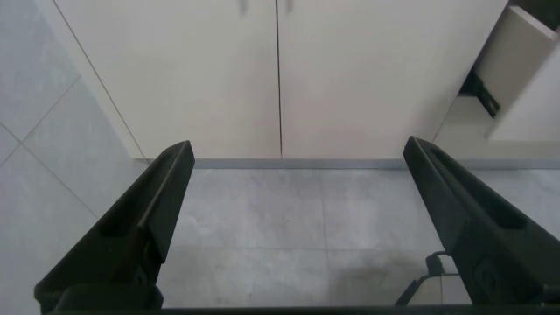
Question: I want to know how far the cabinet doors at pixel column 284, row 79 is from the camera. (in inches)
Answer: ~25.9 inches

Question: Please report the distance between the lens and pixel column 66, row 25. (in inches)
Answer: ~22.3 inches

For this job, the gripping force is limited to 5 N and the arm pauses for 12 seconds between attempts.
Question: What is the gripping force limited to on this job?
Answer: The gripping force is limited to 5 N.

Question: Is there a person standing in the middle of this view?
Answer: No, nobody is visible in the photo.

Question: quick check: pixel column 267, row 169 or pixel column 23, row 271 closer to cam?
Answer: pixel column 23, row 271

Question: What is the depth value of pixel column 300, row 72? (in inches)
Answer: ~25.3 inches

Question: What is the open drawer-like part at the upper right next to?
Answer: It is next to the pale cabinet doors, on their right.

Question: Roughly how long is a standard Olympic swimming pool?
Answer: 50 metres

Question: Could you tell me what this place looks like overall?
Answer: The camera looks toward a pair of plain, pale cabinet doors above a grey tiled floor. Two dark gripper fingers reach in from the lower left and right corners. At the upper right, something that looks like an open drawer sticks out.

